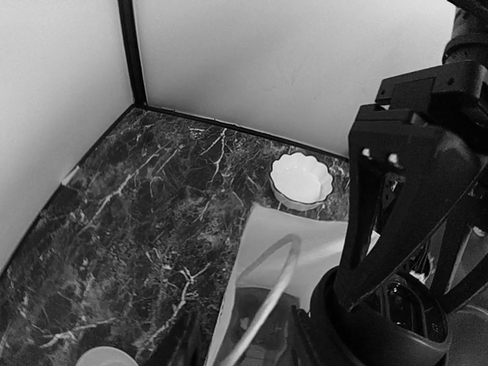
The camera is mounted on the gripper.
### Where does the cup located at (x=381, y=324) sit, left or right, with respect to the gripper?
Hmm, right.

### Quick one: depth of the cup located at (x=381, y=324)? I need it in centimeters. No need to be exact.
Approximately 8 cm.

